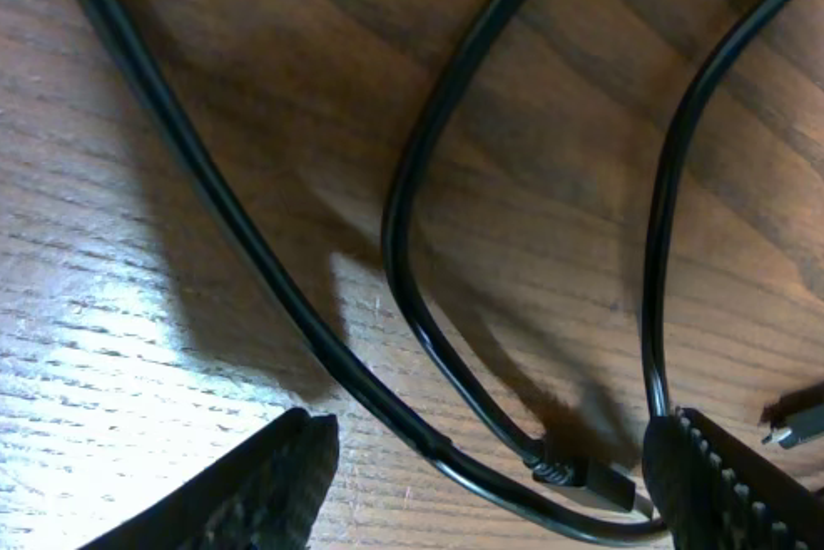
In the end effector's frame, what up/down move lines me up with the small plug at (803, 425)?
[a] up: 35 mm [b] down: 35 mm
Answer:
[b]
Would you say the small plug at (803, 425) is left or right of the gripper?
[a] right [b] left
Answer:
[a]
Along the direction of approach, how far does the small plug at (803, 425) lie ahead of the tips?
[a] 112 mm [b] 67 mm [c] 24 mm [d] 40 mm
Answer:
[d]
